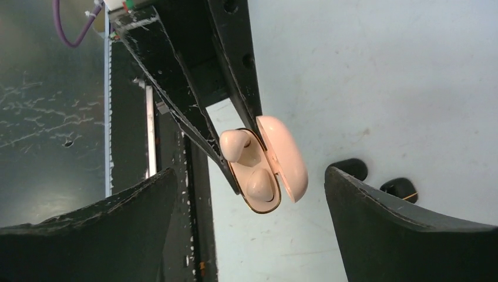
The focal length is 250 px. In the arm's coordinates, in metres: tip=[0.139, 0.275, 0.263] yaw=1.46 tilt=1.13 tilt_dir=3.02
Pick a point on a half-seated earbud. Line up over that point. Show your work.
Half-seated earbud: pixel (234, 138)
Where the gripper would land: (249, 171)
Offset right in the picture ≈ -0.008 m
Offset up in the picture ≈ 0.015 m
Picture right, in the arm's axes = (cos(yaw), sin(yaw)) = (cos(1.46), sin(1.46)) = (0.111, 0.994)
Picture up, in the arm's axes = (-sin(yaw), cos(yaw)) = (-0.994, 0.111)
Move = offset right × picture right + offset up × picture up = -0.008 × (0.111, 0.994) + 0.015 × (-0.994, 0.111) = (-0.016, -0.006) m
Target = tip + move = (0.139, 0.275) + (-0.016, -0.006) = (0.123, 0.269) m
Distance to move = √((-0.016)² + (-0.006)²) = 0.017 m
Lined up before moving (within 0.02 m)? 0.017 < 0.02, so yes
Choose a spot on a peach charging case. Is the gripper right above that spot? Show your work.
Peach charging case: pixel (279, 160)
Where the gripper would land: (249, 171)
Offset right in the picture ≈ 0.016 m
Offset up in the picture ≈ 0.004 m
Picture right, in the arm's axes = (cos(yaw), sin(yaw)) = (cos(1.46), sin(1.46)) = (0.111, 0.994)
Picture up, in the arm's axes = (-sin(yaw), cos(yaw)) = (-0.994, 0.111)
Move = offset right × picture right + offset up × picture up = 0.016 × (0.111, 0.994) + 0.004 × (-0.994, 0.111) = (-0.002, 0.016) m
Target = tip + move = (0.139, 0.275) + (-0.002, 0.016) = (0.137, 0.291) m
Distance to move = √((-0.002)² + 0.016²) = 0.016 m
Lined up (within 0.02 m)? 0.016 < 0.02, so yes
